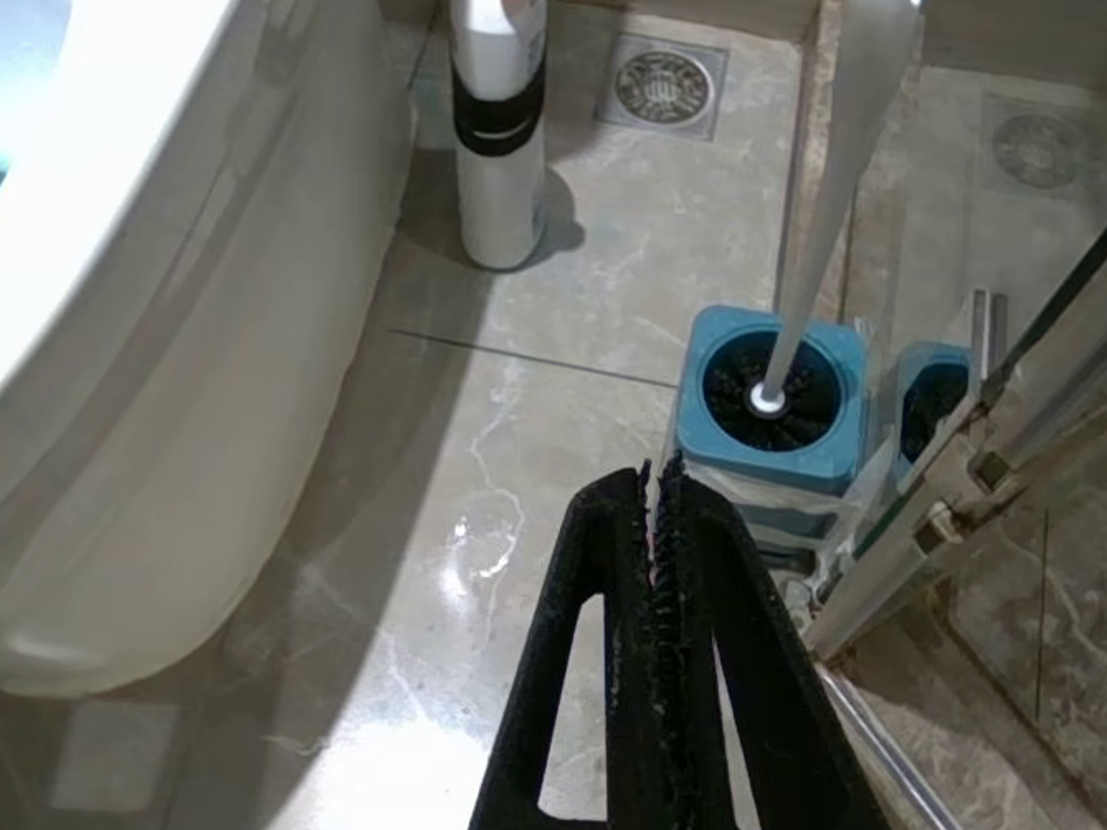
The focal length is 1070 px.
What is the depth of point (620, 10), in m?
0.932
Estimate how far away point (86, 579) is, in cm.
58.0
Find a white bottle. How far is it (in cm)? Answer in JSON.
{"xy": [511, 232], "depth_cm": 78.4}
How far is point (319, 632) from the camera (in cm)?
72.1
